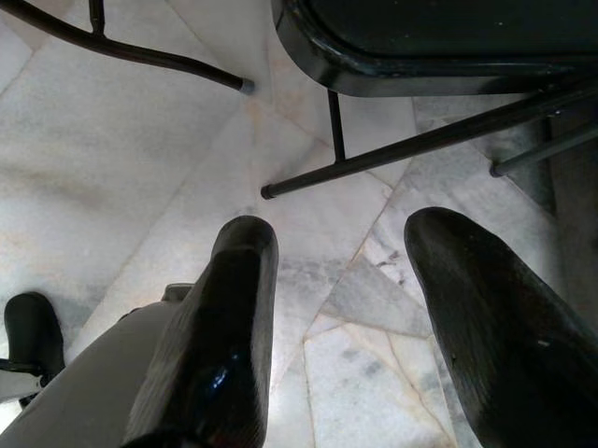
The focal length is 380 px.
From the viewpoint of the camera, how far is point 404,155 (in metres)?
0.43

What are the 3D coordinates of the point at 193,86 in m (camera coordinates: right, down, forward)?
(-0.181, -0.232, 0.646)

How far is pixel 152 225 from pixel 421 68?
51.1 centimetres

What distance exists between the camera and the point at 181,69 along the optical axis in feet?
1.84

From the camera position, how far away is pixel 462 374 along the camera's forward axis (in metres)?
0.07

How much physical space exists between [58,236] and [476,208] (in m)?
0.73

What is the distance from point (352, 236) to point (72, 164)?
0.49 metres

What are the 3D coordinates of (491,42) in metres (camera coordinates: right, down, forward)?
(0.131, -0.122, 0.255)

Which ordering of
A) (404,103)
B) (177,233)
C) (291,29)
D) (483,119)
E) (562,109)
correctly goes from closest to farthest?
1. (291,29)
2. (562,109)
3. (483,119)
4. (177,233)
5. (404,103)

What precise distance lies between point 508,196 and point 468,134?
0.41 metres

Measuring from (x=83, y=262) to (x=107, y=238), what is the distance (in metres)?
0.05

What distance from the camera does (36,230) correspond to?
607 mm

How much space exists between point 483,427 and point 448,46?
0.25m

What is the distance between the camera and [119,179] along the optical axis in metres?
0.62

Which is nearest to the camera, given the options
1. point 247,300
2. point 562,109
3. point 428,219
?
point 247,300

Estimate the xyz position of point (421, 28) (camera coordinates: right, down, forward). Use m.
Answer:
(0.081, -0.126, 0.246)

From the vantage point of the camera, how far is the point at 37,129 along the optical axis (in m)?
0.62

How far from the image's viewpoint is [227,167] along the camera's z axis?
0.65m

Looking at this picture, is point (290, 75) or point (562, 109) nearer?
point (562, 109)

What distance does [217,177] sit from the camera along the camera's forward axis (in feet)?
2.11

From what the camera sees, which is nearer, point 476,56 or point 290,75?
point 476,56

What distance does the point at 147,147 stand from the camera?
63.3cm

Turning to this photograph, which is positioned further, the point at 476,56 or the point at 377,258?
the point at 377,258
